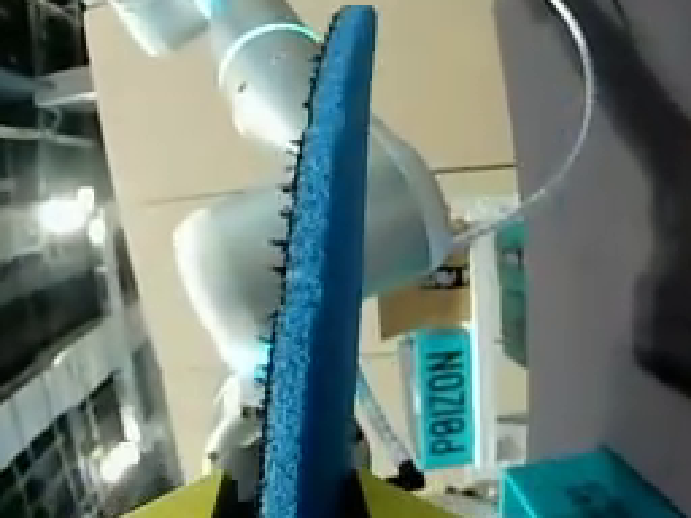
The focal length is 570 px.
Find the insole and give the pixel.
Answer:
(309, 403)

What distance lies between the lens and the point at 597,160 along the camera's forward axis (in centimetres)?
61.8

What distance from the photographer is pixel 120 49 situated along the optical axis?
1911 millimetres

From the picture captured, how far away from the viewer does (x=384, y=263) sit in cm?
36.7

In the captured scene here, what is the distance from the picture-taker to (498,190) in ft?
7.236

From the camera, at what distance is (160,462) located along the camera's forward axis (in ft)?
23.869

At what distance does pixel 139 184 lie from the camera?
209.8 centimetres

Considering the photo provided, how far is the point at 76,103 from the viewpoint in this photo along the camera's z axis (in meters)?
6.360

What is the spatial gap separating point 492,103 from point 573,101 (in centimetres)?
151.2

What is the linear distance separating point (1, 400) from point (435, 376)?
5.273 meters

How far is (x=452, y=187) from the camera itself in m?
2.187

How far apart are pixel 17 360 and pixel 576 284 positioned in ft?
20.078

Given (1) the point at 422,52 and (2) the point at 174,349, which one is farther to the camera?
(2) the point at 174,349

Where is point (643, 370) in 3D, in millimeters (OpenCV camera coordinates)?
(320, 118, 543)

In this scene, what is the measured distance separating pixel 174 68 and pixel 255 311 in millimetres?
1846

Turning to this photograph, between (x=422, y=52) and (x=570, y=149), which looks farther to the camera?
(x=422, y=52)

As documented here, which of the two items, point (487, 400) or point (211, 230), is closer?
point (211, 230)

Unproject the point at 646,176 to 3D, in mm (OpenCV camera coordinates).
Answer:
(304, -81, 513)
